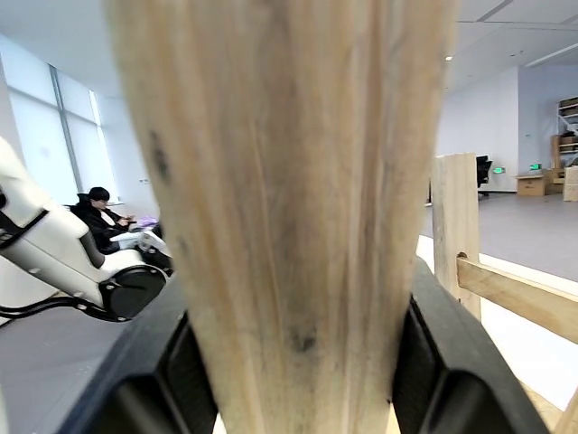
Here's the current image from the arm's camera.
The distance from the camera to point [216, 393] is 67mm.
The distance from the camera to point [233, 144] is 49mm.
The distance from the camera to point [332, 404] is 69mm.
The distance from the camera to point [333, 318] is 60mm.
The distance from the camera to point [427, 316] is 61mm.
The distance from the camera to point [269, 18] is 42mm.
